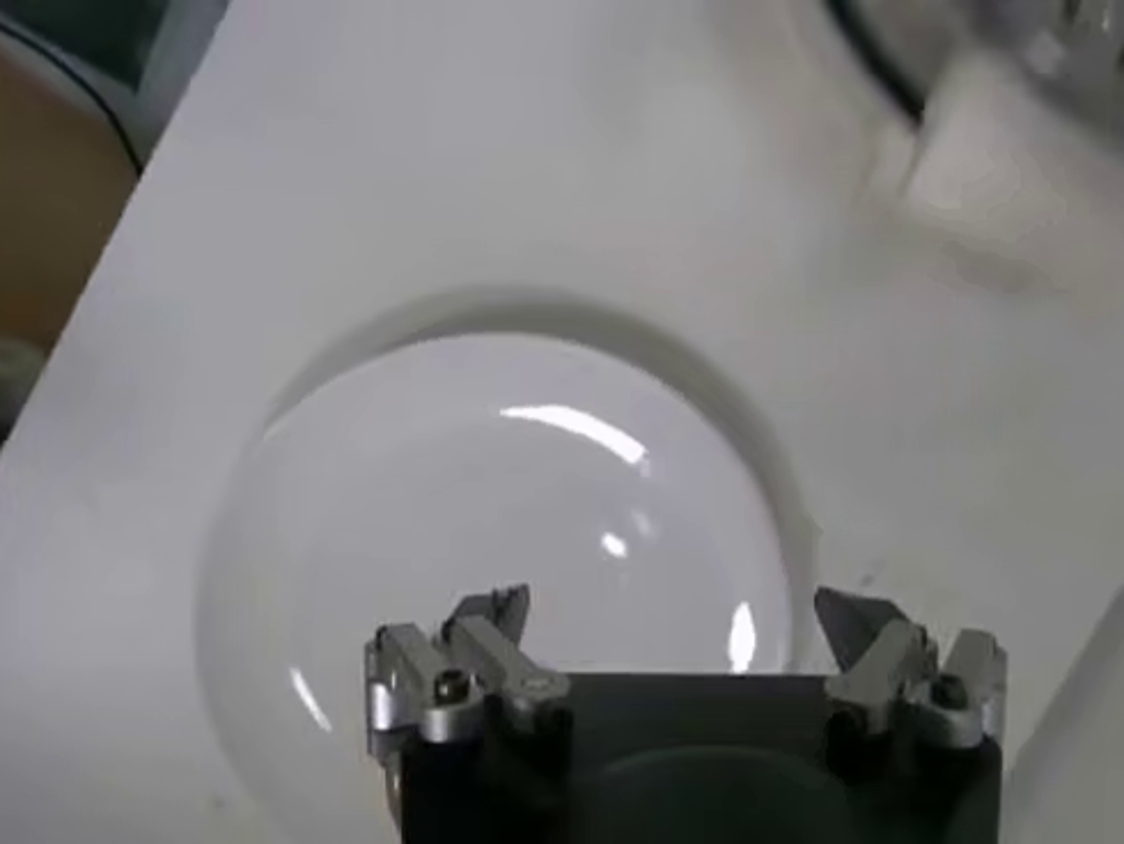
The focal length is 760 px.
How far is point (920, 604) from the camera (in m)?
0.47
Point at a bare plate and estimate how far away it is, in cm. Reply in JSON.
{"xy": [494, 505], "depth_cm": 42.0}
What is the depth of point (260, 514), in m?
0.40
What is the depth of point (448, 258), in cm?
40.5
